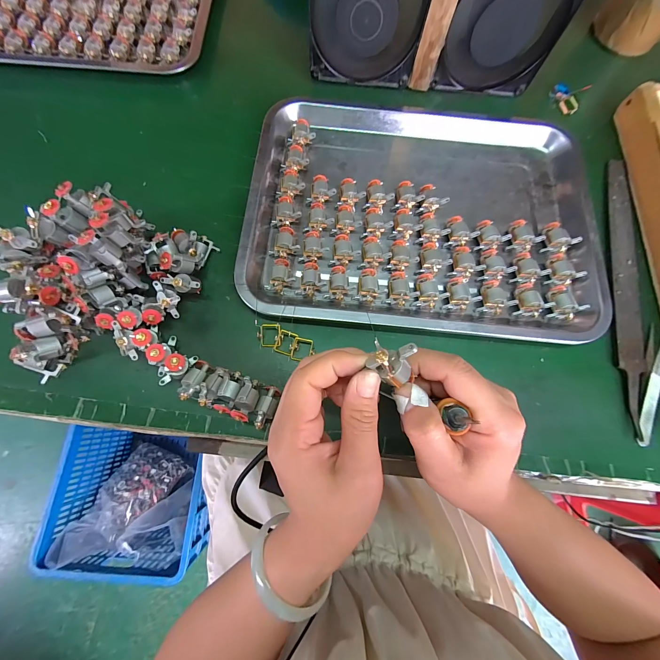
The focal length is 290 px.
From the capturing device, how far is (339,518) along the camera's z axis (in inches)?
5.92

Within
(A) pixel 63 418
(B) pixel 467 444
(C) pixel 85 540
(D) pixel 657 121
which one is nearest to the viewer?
(B) pixel 467 444

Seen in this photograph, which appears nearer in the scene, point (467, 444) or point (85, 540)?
point (467, 444)

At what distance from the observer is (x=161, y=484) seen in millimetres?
840

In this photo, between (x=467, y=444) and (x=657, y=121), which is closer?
(x=467, y=444)

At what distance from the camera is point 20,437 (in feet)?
3.15

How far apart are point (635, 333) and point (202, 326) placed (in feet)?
1.35

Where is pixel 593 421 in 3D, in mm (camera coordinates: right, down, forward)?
(236, 82, 262)

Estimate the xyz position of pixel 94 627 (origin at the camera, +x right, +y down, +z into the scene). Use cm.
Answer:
(-67.4, 85.1, 84.0)

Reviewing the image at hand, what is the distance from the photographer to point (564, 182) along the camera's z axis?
32.7cm

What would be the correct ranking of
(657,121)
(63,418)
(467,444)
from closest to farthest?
(467,444)
(63,418)
(657,121)

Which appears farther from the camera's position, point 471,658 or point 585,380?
point 585,380

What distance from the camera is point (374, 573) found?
0.929 feet

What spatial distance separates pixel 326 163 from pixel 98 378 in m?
0.32

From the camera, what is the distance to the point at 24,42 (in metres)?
0.35

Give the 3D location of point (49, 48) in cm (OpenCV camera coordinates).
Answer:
(-33.4, -33.6, 34.9)

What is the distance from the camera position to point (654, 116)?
31.6 centimetres

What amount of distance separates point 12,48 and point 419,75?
48.4 cm

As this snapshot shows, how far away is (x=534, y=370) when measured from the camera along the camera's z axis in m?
0.27

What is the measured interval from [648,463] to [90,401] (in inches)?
18.95

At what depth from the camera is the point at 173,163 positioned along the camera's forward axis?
0.34 m

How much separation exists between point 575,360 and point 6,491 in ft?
4.87

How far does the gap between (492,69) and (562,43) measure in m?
0.21
